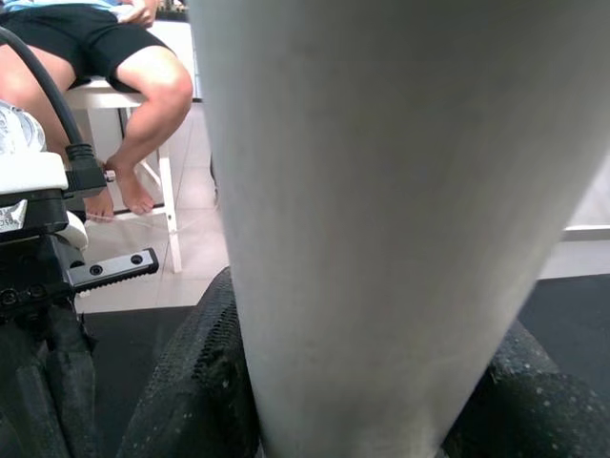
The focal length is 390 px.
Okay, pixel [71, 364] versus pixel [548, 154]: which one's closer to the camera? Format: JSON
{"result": "pixel [548, 154]"}
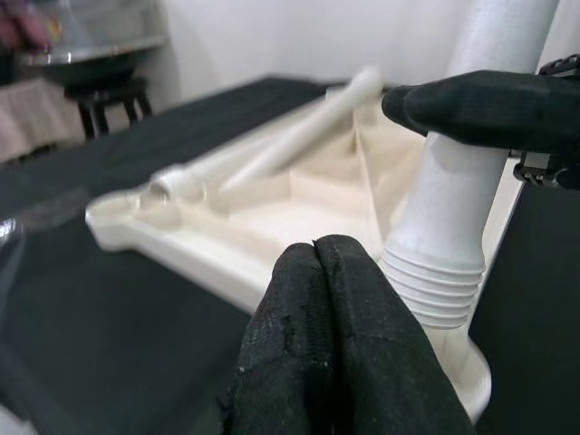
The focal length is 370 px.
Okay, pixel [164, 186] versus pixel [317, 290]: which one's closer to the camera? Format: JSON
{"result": "pixel [317, 290]"}
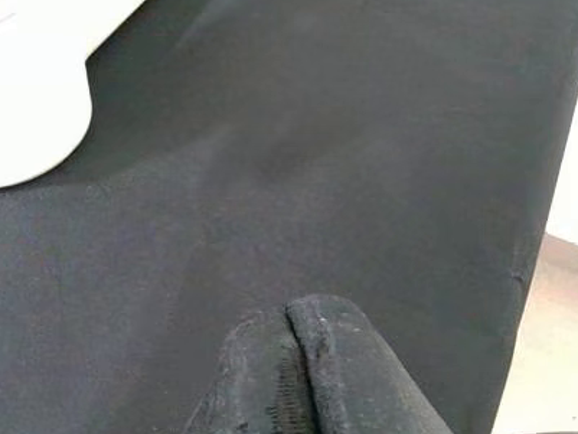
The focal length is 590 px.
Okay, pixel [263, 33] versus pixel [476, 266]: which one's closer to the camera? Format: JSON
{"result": "pixel [476, 266]"}
